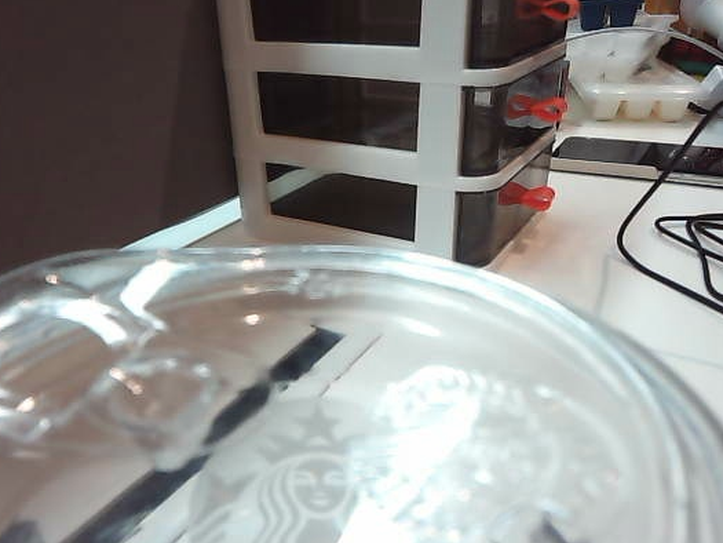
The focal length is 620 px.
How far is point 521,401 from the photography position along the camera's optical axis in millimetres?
240

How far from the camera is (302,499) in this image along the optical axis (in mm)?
197

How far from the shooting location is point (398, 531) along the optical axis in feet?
0.607

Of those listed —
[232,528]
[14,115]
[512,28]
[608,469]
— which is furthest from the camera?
[512,28]

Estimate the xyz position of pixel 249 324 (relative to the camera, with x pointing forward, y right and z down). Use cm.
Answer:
(29.2, -5.3, 2.5)

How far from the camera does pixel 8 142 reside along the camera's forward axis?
0.266 metres

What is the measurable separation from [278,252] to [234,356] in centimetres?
10.0

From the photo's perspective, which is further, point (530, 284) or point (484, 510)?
point (530, 284)

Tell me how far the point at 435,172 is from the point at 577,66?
0.395 m

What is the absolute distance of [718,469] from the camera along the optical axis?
207 millimetres

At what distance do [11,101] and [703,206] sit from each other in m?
0.409

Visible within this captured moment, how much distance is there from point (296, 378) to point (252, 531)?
0.255 feet

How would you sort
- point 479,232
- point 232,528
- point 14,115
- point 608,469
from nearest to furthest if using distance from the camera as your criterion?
point 232,528 < point 608,469 < point 14,115 < point 479,232

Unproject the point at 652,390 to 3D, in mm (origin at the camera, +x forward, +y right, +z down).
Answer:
(246, 113, 46)

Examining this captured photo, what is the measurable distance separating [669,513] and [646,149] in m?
0.391

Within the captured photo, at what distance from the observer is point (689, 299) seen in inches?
12.33

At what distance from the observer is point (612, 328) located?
11.39 inches

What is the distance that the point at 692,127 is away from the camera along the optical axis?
606 mm

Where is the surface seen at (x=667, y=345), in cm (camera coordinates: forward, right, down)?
(27.7, 13.3, 3.2)

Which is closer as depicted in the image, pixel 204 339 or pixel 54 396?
pixel 54 396

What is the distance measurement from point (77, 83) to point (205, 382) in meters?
0.151

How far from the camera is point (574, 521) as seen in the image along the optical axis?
0.189 m

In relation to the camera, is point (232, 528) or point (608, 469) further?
point (608, 469)
